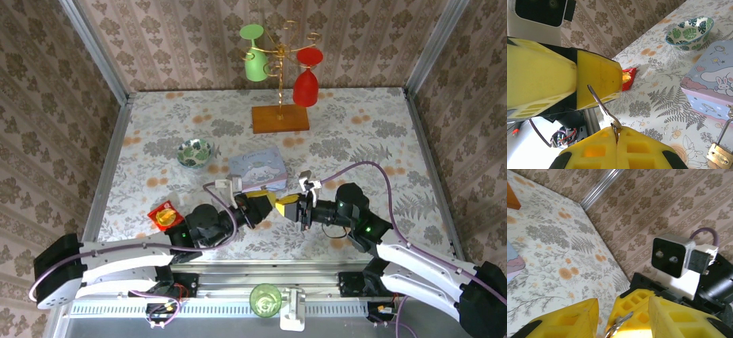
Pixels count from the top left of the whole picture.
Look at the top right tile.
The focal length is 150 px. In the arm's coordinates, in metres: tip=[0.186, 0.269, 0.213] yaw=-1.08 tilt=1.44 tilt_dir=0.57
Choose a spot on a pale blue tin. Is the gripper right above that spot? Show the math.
Pale blue tin: at (714, 83)
Spot straight below the gripper: (616, 135)
Offset right in the picture: about 0.105 m
Offset up in the picture: about 0.121 m
Picture right, in the arm's axes = (cos(yaw), sin(yaw)) = (cos(-1.08), sin(-1.08)) = (0.471, -0.882)
Picture up, in the arm's axes = (-sin(yaw), cos(yaw)) = (0.882, 0.471)
Move = offset right * picture right + offset up * picture up = 0.105 * (0.471, -0.882) + 0.121 * (0.882, 0.471) = (0.156, -0.036) m
New position = tip + move = (0.186, 0.269) + (0.156, -0.036) = (0.342, 0.233) m
Length of the move = sqrt(0.156^2 + (-0.036)^2) = 0.160 m
Lined up (within 0.02 m)? 0.160 >= 0.02, so no
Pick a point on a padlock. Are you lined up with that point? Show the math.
Padlock: at (719, 154)
Spot straight below the gripper: (616, 135)
Offset right in the picture: about 0.062 m
Offset up in the picture: about 0.051 m, after correcting for the viewing angle (in raw pixels, the point is below the landing spot)
Picture right, in the arm's axes = (cos(yaw), sin(yaw)) = (cos(-1.08), sin(-1.08)) = (0.471, -0.882)
Picture up, in the arm's axes = (-sin(yaw), cos(yaw)) = (0.882, 0.471)
Move = offset right * picture right + offset up * picture up = 0.062 * (0.471, -0.882) + 0.051 * (0.882, 0.471) = (0.074, -0.031) m
New position = tip + move = (0.186, 0.269) + (0.074, -0.031) = (0.260, 0.238) m
Length of the move = sqrt(0.074^2 + (-0.031)^2) = 0.080 m
Lined up (within 0.02 m)? 0.080 >= 0.02, so no
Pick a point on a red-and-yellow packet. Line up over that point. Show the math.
Red-and-yellow packet: at (628, 75)
Spot straight below the gripper: (616, 135)
Offset right in the picture: about -0.052 m, after correcting for the viewing angle (in raw pixels, the point is right of the landing spot)
Offset up in the picture: about 0.343 m
Picture right, in the arm's axes = (cos(yaw), sin(yaw)) = (cos(-1.08), sin(-1.08)) = (0.471, -0.882)
Picture up, in the arm's axes = (-sin(yaw), cos(yaw)) = (0.882, 0.471)
Move = offset right * picture right + offset up * picture up = -0.052 * (0.471, -0.882) + 0.343 * (0.882, 0.471) = (0.278, 0.207) m
New position = tip + move = (0.186, 0.269) + (0.278, 0.207) = (0.464, 0.476) m
Length of the move = sqrt(0.278^2 + 0.207^2) = 0.347 m
Lined up to begin with (within 0.02 m)? 0.347 >= 0.02, so no
